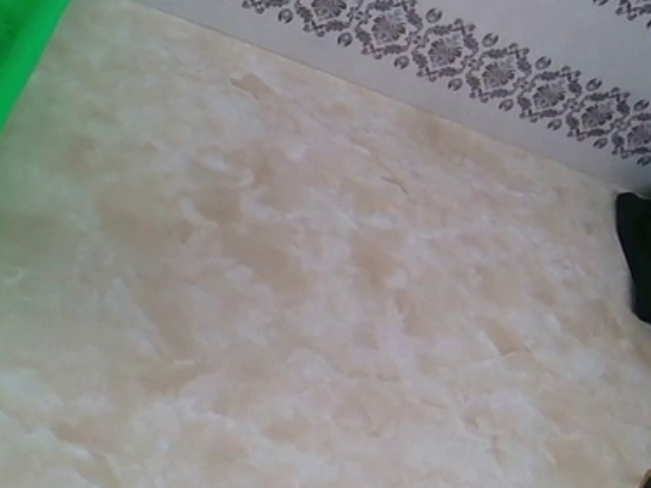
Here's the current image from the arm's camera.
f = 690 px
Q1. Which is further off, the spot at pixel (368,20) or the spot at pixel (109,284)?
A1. spot at pixel (368,20)

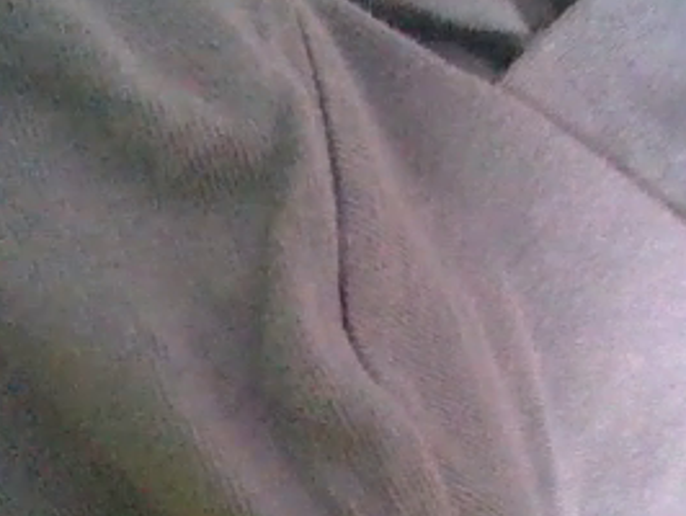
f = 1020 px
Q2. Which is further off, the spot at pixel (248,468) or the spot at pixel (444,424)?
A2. spot at pixel (444,424)

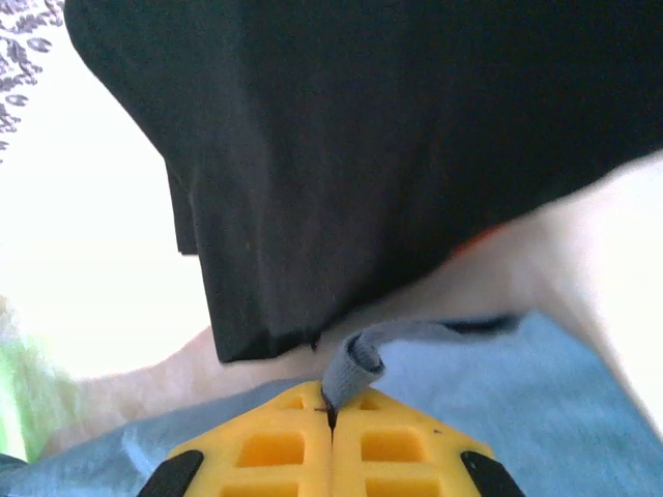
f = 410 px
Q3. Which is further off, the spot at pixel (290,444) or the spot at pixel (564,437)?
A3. spot at pixel (564,437)

